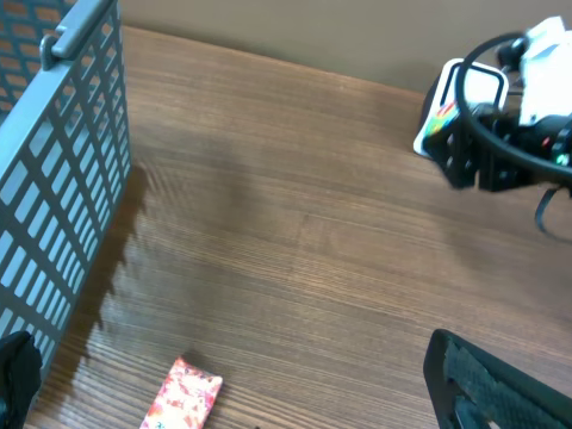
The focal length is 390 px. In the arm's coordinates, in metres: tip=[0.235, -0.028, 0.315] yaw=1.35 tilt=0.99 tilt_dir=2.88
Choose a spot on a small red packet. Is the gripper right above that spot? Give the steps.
Small red packet: pixel (180, 409)
Spot straight below the gripper: (209, 418)
Offset right in the picture ~ -0.027 m
Offset up in the picture ~ 0.006 m
Picture right, in the arm's axes = (cos(yaw), sin(yaw)) = (cos(1.35), sin(1.35)) = (0.219, 0.976)
Picture up, in the arm's axes = (-sin(yaw), cos(yaw)) = (-0.976, 0.219)
Move = offset right * picture right + offset up * picture up = -0.027 * (0.219, 0.976) + 0.006 * (-0.976, 0.219) = (-0.012, -0.025) m
Target = tip + move = (0.235, -0.028) + (-0.012, -0.025) = (0.223, -0.053) m
Length of the move = sqrt((-0.012)**2 + (-0.025)**2) = 0.028 m
Lined up (within 0.02 m)? 0.028 >= 0.02, so no
